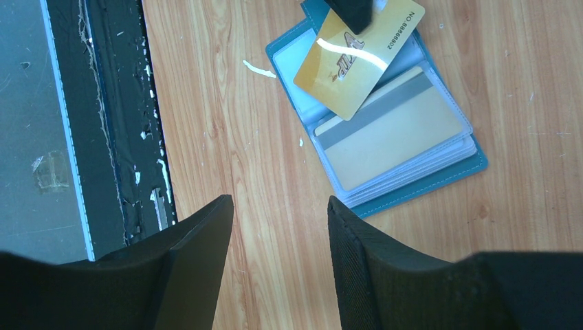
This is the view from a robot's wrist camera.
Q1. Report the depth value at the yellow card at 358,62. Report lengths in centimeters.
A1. About 20 cm.

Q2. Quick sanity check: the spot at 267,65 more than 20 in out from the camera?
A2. No.

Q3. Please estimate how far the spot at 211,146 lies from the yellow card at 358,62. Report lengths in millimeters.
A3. About 148 mm.

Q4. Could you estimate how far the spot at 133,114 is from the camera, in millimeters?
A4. About 298 mm.

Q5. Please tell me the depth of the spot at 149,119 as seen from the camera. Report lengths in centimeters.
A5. About 29 cm.

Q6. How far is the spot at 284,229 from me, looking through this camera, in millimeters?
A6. About 255 mm.

